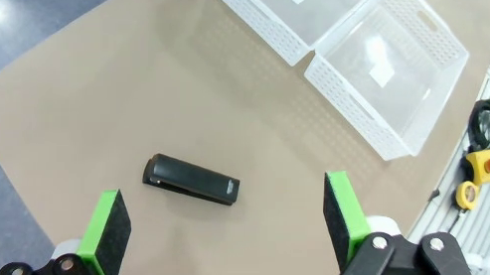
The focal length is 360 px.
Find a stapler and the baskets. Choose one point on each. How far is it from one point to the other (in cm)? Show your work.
Stapler: pixel (191, 181), depth: about 41.3 cm
Baskets: pixel (250, 13), depth: about 54.8 cm
Gap in the image plane: about 24.3 cm
Depth gap = 54.8 - 41.3 = 13.5 cm
Total distance = sqrt(gap in the image plane^2 + depth gap^2) = sqrt(24.3^2 + 13.5^2) = 27.8 cm
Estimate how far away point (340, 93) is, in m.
0.500
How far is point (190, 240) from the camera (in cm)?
42.9
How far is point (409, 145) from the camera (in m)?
0.475
